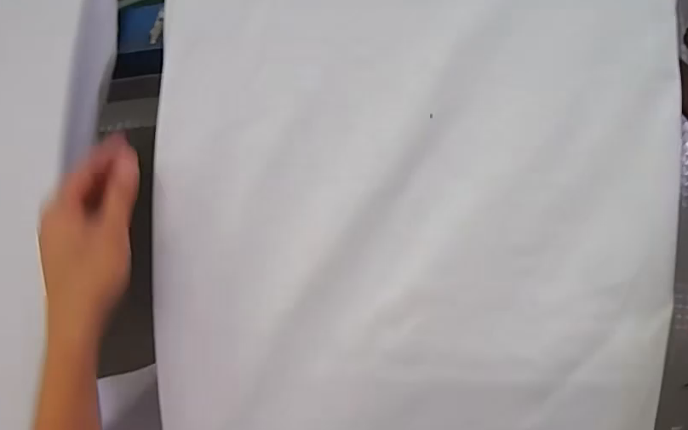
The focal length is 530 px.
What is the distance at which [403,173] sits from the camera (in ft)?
1.217

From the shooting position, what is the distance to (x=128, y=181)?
1.160ft

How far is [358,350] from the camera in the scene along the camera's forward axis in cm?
36.8

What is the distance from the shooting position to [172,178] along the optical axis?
0.388 m
